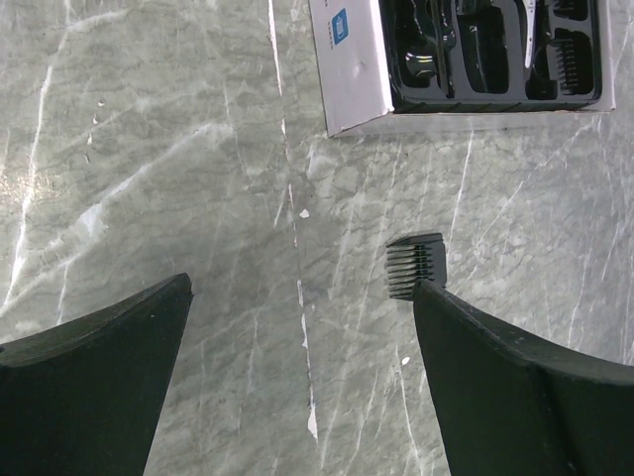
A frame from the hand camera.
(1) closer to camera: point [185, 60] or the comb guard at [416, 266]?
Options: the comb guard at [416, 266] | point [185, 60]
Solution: point [185, 60]
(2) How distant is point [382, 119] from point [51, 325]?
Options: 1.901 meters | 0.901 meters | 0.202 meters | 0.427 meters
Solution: 0.202 meters
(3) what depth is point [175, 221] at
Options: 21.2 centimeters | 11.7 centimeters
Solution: 21.2 centimeters
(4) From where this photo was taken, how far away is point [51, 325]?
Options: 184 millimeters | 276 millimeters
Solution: 184 millimeters
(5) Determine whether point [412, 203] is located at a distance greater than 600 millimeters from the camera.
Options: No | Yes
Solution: No
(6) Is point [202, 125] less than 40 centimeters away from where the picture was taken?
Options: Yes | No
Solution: Yes
